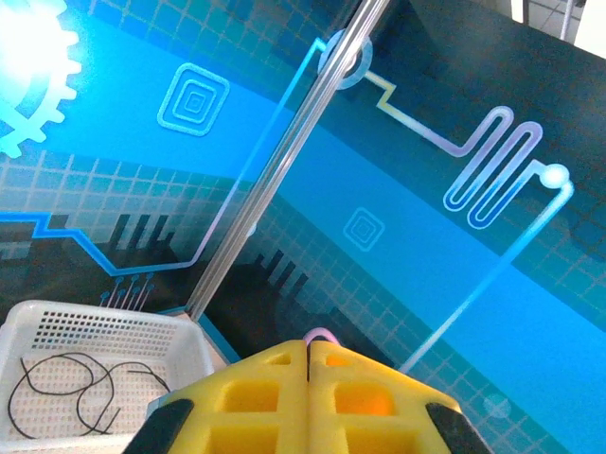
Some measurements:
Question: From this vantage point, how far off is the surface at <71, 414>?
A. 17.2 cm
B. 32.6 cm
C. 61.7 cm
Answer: C

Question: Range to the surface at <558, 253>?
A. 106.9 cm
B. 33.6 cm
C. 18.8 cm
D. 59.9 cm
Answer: D

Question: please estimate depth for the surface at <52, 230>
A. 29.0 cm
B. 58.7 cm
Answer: B

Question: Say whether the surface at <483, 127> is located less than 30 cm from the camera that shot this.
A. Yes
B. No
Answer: B

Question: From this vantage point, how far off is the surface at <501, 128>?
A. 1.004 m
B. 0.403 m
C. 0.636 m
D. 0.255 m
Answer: C

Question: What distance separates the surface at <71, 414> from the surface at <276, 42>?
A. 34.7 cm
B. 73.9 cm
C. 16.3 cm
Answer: B

